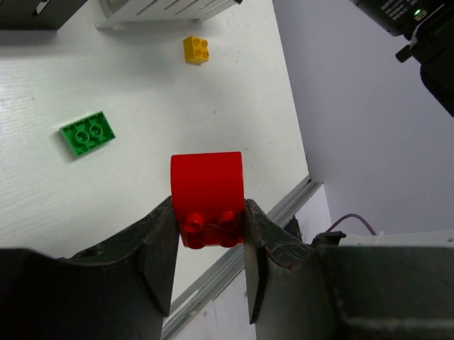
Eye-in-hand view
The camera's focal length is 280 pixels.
- What is the longest measurement of the red lego seen at x=207, y=180?
A: 4 inches B: 2 inches C: 9 inches D: 19 inches
- B
- What's the distance from my viewpoint to the green brick seen at x=90, y=132?
A: 18 inches B: 11 inches
- B
- Would the red lego seen at x=207, y=180 go between two walls 0.7 inches apart?
A: No B: Yes
- A
- The green brick seen at x=90, y=132 less wide than 0.9 inches?
A: No B: Yes
- A
